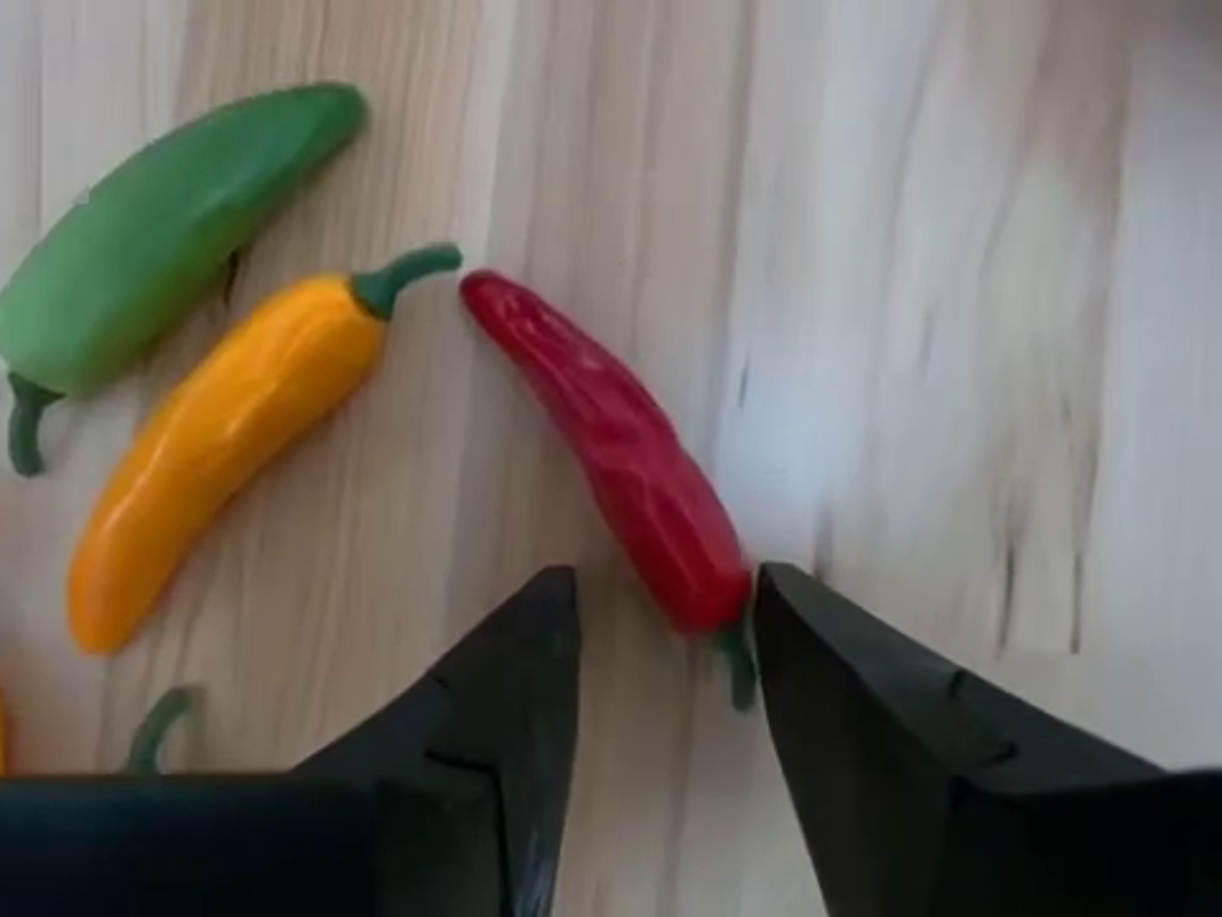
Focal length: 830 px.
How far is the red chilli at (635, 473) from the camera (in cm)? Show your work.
Physical size ≈ 1.3 cm
Edge pixels: (597, 498), (681, 445)
Size in the image = √((681 − 597)² + (498 − 445)²) = 99 px
Distance = focal length × physical size / size in the image = 830 × 1.3 / 99 = 10.9 cm
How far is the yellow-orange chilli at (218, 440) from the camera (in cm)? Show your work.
Physical size ≈ 5.6 cm
Edge pixels: (66, 610), (369, 273)
Size in the image = √((369 − 66)² + (610 − 273)²) = 453 px
Distance = focal length × physical size / size in the image = 830 × 5.6 / 453 = 10.3 cm
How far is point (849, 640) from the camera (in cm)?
8.1
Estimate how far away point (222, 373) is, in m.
0.098
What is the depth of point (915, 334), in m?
0.114
